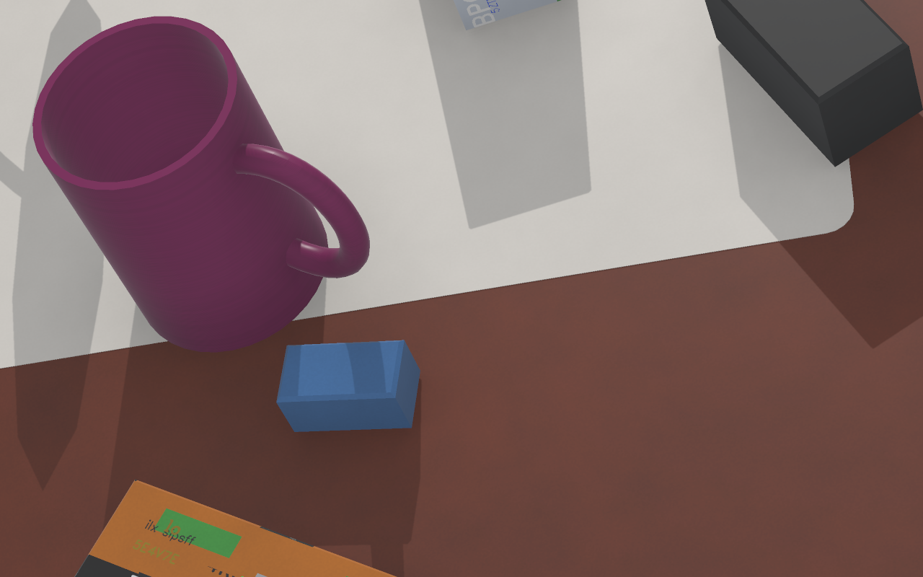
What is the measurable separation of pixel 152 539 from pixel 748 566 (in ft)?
0.596

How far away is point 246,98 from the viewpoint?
88.7 cm

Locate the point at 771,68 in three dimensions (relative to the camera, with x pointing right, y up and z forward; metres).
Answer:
(0.103, 0.073, 0.915)

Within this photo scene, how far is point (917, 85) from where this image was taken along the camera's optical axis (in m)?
0.908

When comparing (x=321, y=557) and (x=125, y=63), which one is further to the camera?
(x=125, y=63)

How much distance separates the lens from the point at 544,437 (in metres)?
0.889

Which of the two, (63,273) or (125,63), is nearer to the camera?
(125,63)

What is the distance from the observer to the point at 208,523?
31.97 inches

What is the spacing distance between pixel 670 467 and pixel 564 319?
0.233ft

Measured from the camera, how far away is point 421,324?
3.042 ft

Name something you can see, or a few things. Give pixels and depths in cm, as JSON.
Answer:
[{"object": "block", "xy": [348, 386], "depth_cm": 89.4}]

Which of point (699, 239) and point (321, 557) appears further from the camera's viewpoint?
point (699, 239)

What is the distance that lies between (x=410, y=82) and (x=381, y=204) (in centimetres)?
5.3

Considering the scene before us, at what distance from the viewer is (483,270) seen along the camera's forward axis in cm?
93.3

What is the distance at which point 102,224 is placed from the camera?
0.890m

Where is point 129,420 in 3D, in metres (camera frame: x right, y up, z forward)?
(-0.113, -0.045, 0.938)

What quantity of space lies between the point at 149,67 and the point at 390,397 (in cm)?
14.0

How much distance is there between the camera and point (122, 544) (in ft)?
2.678
